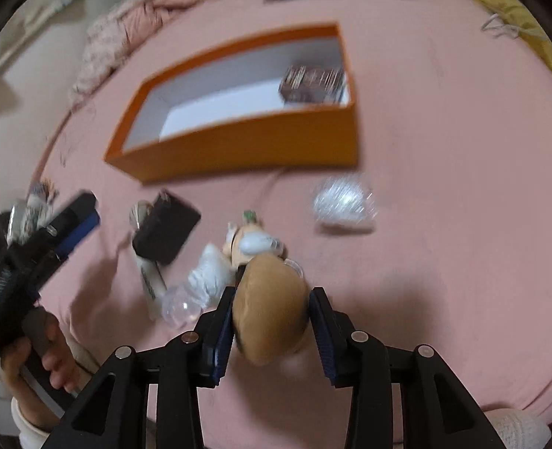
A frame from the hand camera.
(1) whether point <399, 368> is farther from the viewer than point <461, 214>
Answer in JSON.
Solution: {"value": false}
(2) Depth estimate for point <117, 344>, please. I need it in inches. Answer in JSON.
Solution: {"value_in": 6.8}
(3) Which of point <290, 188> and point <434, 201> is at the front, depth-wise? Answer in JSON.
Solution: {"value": "point <434, 201>"}
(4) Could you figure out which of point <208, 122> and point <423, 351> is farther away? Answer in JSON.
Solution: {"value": "point <208, 122>"}
